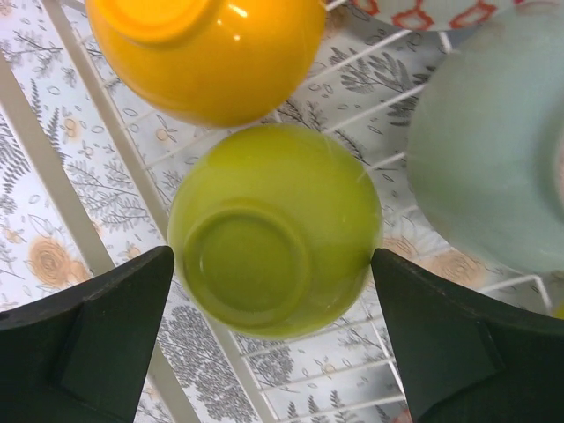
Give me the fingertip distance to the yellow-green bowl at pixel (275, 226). About 30 millimeters
